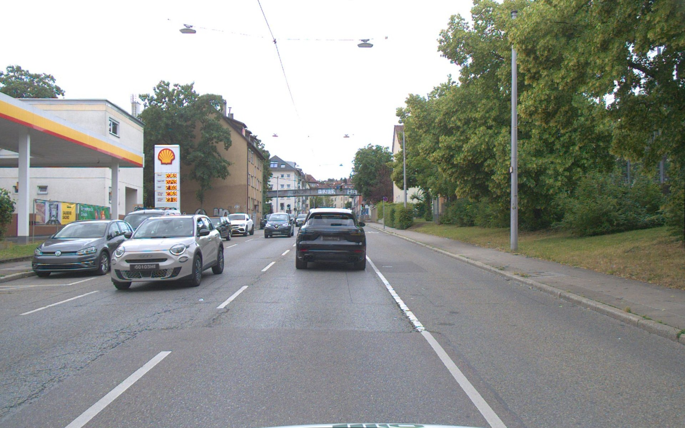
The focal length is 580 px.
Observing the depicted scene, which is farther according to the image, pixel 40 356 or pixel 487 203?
pixel 487 203

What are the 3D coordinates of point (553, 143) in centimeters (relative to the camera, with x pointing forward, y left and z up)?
(2559, -911, 283)

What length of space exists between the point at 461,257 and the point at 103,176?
34795 mm

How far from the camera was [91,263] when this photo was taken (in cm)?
1519

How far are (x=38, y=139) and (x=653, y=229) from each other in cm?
2674

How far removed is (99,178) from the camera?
45.4 m

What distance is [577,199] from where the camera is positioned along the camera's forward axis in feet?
72.1

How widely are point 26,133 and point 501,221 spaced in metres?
23.2

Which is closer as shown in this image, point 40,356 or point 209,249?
point 40,356

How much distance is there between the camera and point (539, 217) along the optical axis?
27.1 metres

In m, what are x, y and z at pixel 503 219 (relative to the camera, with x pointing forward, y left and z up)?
(30.91, -8.32, -0.47)

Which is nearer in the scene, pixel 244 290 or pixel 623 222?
pixel 244 290

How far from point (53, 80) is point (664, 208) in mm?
61555

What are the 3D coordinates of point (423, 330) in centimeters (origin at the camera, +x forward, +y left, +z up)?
(789, -103, -157)

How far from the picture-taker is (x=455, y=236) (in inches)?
1235

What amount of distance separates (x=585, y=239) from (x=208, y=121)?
167 ft

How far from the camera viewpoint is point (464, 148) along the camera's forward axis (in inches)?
979

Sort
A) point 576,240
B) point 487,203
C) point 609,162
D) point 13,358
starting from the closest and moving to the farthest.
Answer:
point 13,358 → point 576,240 → point 609,162 → point 487,203

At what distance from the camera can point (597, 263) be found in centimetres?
1464

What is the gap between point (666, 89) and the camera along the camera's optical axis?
47.0 ft

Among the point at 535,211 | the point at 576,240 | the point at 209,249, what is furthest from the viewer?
the point at 535,211

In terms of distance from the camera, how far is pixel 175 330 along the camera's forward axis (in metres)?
7.79

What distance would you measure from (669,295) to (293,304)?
6.50m
